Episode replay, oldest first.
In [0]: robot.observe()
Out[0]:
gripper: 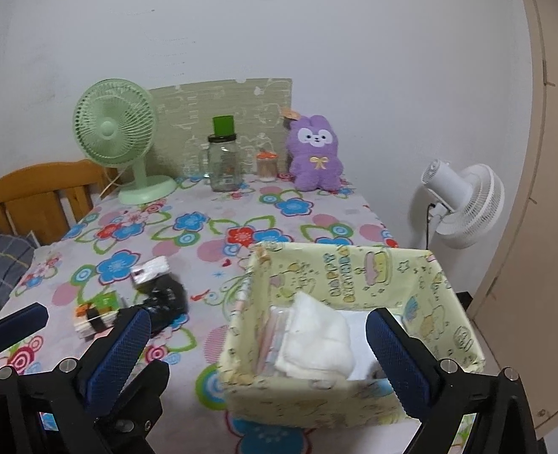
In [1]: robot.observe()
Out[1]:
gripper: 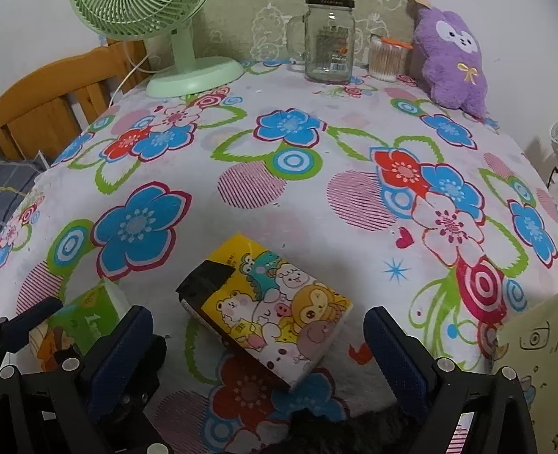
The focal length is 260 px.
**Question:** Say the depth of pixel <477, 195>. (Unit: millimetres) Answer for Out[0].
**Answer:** I'd estimate 585 millimeters.

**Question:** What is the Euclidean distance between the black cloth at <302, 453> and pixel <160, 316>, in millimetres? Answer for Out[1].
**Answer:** I'd say 104 millimeters.

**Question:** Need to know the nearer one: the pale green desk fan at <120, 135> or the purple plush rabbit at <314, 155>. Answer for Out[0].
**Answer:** The pale green desk fan, by the look of it.

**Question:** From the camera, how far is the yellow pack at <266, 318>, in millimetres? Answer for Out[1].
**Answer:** 109 millimeters.

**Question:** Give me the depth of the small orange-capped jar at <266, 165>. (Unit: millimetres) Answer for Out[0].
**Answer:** About 668 millimeters.

